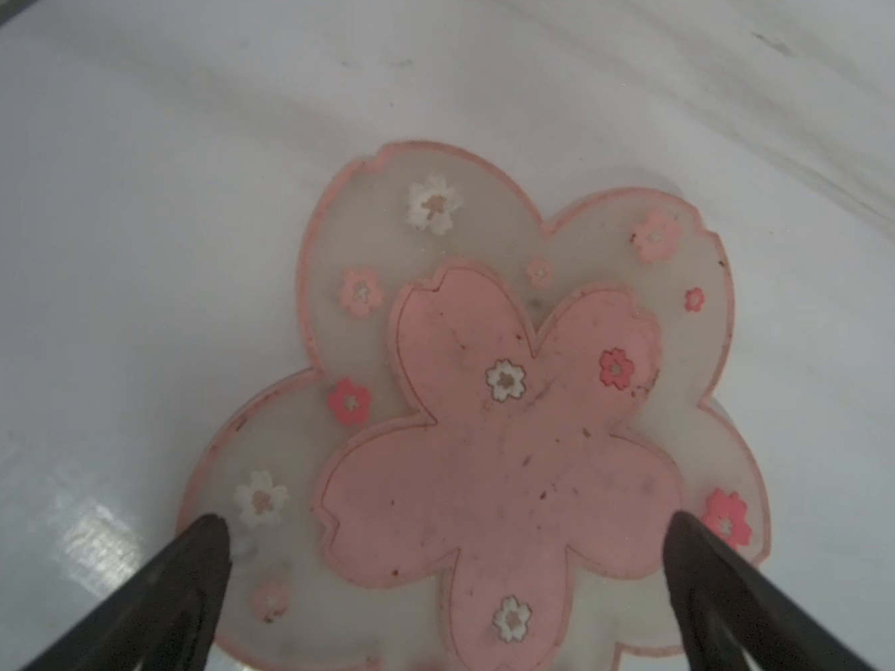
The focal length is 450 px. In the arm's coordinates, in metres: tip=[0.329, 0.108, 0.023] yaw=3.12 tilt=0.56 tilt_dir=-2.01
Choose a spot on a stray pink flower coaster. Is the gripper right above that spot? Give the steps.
Stray pink flower coaster: pixel (505, 451)
Where the gripper would land: (425, 508)
Offset right in the picture ≈ 0.021 m
Offset up in the picture ≈ 0.011 m
Picture right, in the arm's axes = (cos(yaw), sin(yaw)) = (cos(3.12), sin(3.12)) = (-1.000, 0.022)
Picture up, in the arm's axes = (-sin(yaw), cos(yaw)) = (-0.022, -1.000)
Move = offset right × picture right + offset up × picture up = 0.021 × (-1.000, 0.022) + 0.011 × (-0.022, -1.000) = (-0.021, -0.011) m
Target = tip + move = (0.329, 0.108) + (-0.021, -0.011) = (0.308, 0.097) m
Length of the move = √((-0.021)² + (-0.011)²) = 0.024 m
Lined up (within 0.02 m)? 0.024 ≥ 0.02, so no
